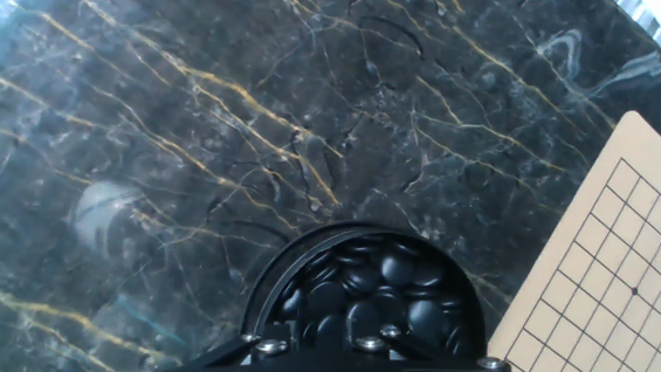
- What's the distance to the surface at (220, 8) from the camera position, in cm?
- 29.0 cm
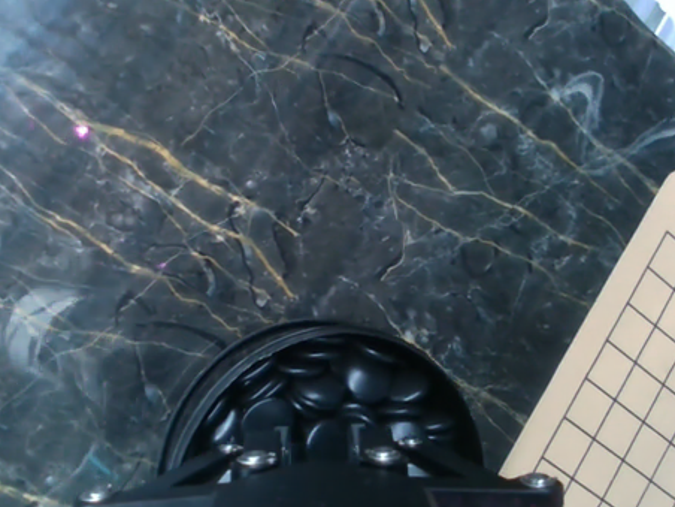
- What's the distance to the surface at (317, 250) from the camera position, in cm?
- 31.1 cm
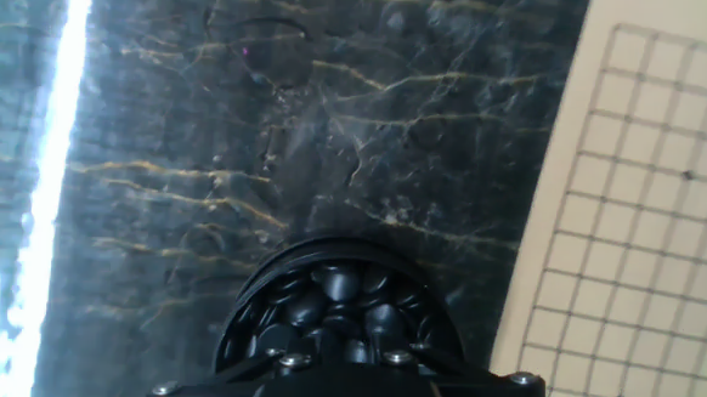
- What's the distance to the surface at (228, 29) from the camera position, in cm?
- 29.9 cm
